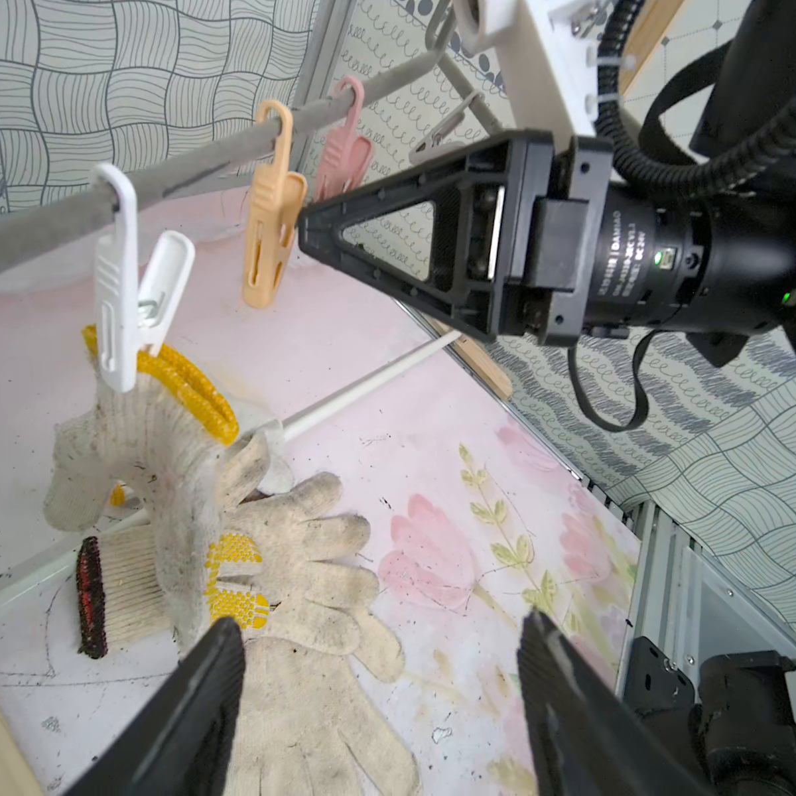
left/right distance from the fingertips to the orange peg at (269,220)
Measure in cm.
left by 4.3 cm

Relative to the gripper, is the white peg at (119,276) on the left? Reply YES or NO.
YES

What is the distance between the camera and the orange peg at (269,220)? Measure in cm.
roughly 17.3 cm

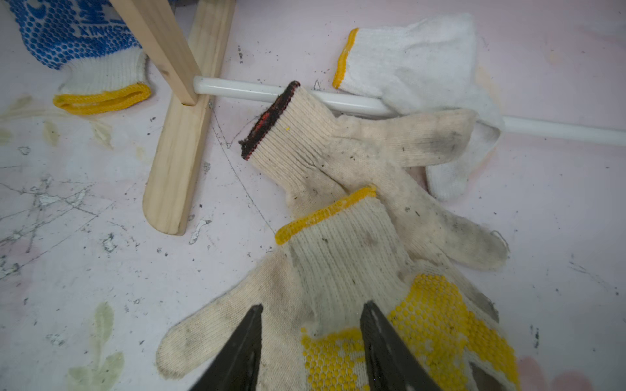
left/right distance from the fingertips to the white glove at (413,58)
Measure in cm.
right by 8.1 cm

Relative to the gripper, is the yellow-dotted glove at (338,271) on the left? Reply YES or NO.
NO

What is the distance between the camera and the black-cuffed cream glove at (372,162)? Measure in cm.
roughly 15.3 cm

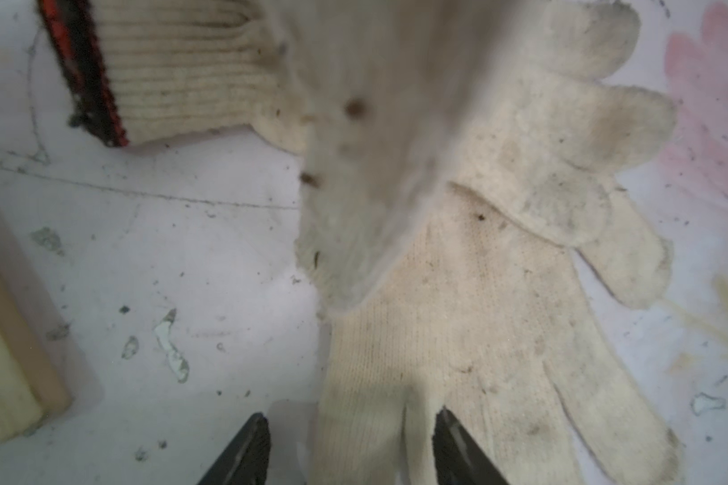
left/right distance from the fingertips to the cream glove at (463,323)
Measure in cm.
right by 4.2 cm

What is the distance between the camera and the cream glove at (463,323)? Measure in cm.
roughly 11.4 cm

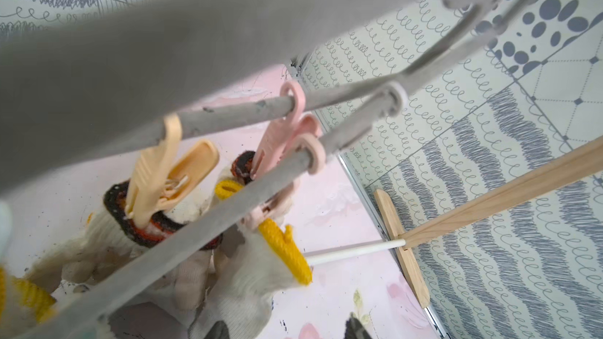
What is the distance between the camera and the yellow cuff at (286,248)? Measure in cm.
roughly 13.4 cm

